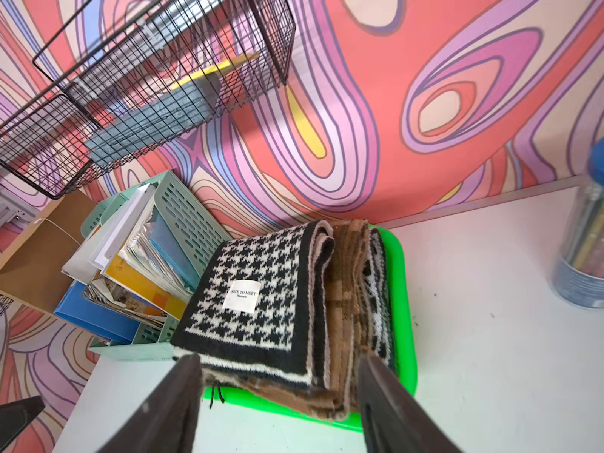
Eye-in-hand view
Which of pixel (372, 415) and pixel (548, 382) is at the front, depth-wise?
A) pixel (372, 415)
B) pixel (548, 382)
A
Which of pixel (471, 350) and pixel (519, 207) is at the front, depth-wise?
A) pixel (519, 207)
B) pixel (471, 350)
B
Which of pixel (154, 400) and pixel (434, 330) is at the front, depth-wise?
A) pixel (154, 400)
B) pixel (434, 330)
A
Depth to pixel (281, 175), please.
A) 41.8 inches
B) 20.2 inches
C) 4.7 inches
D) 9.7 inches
B
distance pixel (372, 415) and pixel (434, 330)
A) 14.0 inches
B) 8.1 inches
A
